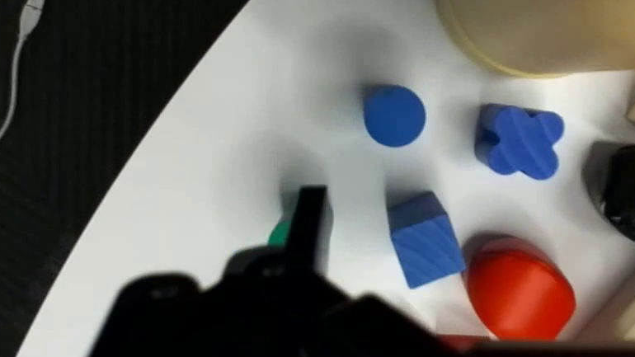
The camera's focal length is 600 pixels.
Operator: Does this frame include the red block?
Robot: Yep.
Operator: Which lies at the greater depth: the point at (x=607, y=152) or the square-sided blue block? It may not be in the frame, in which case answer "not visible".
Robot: The point at (x=607, y=152).
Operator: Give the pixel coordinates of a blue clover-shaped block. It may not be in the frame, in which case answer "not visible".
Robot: (x=521, y=142)
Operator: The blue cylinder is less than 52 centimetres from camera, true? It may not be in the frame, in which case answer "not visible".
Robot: Yep.
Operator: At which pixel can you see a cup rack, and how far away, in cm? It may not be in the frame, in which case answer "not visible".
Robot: not visible
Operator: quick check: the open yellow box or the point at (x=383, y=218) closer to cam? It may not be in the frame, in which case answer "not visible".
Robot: not visible
